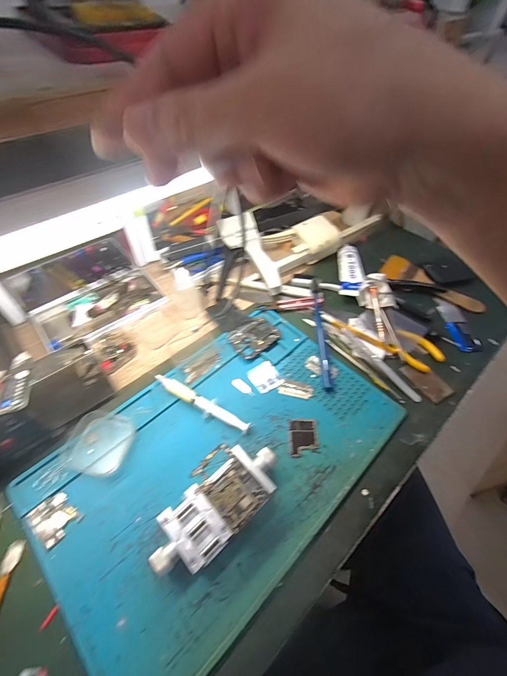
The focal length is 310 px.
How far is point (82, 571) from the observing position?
0.275 m

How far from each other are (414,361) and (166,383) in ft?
1.069

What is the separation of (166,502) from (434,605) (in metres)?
0.450

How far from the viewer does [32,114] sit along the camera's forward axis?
0.618 ft

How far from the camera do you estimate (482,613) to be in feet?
1.481

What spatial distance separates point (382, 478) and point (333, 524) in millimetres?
74

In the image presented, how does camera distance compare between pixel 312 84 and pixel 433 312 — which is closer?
pixel 312 84

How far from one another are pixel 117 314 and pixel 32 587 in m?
0.322

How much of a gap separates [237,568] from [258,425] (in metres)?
0.136

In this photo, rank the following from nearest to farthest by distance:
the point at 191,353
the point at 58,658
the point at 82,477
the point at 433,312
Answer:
the point at 58,658
the point at 82,477
the point at 191,353
the point at 433,312

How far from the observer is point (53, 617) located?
25.6 cm

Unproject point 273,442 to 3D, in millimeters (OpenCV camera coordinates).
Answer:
(22, 119, 350)

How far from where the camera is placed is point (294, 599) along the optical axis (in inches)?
10.55

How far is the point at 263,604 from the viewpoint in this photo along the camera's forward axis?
0.869 ft

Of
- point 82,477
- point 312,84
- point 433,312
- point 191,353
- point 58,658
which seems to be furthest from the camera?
point 433,312

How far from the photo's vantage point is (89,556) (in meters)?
0.280

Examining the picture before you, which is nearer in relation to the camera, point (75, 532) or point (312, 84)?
point (312, 84)

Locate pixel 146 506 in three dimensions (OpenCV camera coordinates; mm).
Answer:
(-107, 169, 308)

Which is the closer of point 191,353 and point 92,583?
point 92,583

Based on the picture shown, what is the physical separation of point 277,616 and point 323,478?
0.399ft

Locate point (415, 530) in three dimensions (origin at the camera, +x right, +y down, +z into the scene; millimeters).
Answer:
(273, 325, 517)

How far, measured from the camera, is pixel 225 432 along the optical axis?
35.6 centimetres

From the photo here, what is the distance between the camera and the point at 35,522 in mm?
296
